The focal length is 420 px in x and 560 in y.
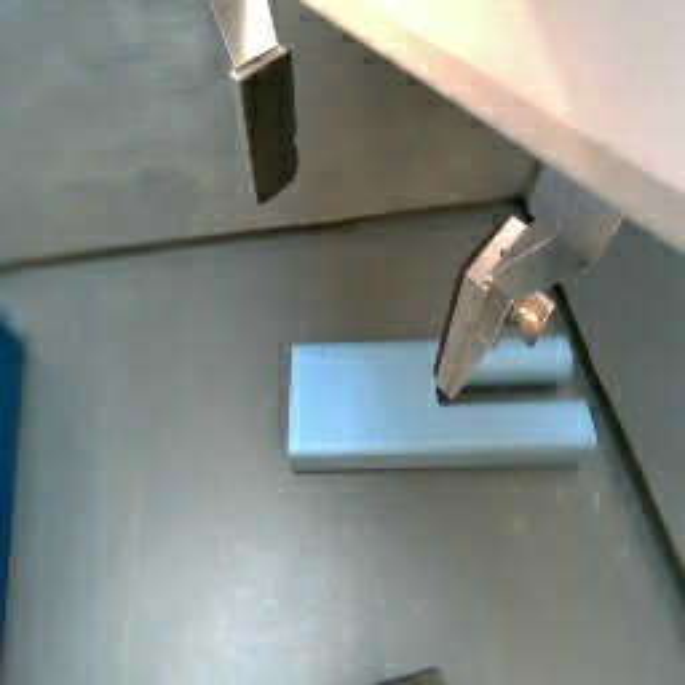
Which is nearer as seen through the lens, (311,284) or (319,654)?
(319,654)

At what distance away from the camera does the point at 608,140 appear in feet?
0.202

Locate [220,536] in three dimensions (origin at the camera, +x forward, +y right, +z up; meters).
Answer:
(0.204, -0.056, -0.072)

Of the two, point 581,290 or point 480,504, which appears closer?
point 480,504

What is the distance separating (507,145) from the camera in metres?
0.282

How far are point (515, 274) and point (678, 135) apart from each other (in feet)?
0.156

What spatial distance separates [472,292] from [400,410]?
104 millimetres

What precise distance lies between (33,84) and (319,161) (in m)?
0.181

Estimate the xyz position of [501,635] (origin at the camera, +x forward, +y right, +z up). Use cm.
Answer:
(18.3, 7.4, -9.7)

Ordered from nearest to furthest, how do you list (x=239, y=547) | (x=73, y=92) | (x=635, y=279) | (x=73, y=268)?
(x=239, y=547), (x=635, y=279), (x=73, y=92), (x=73, y=268)

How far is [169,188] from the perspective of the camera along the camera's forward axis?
0.900 ft

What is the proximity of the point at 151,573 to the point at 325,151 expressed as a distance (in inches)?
8.29

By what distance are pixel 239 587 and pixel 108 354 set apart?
0.136 m

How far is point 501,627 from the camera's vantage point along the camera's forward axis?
18.5cm

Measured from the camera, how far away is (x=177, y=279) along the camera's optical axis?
0.907 ft

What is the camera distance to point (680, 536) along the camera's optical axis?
0.186 meters

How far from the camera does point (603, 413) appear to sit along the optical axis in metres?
0.227

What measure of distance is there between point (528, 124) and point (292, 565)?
175 mm

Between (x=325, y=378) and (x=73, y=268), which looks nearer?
(x=325, y=378)

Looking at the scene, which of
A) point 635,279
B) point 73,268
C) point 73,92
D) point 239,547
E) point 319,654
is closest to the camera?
point 319,654

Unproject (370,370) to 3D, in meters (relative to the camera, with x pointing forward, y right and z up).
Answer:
(0.220, 0.019, -0.011)

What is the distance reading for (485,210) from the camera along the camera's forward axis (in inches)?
11.58

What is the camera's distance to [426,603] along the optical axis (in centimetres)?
19.0
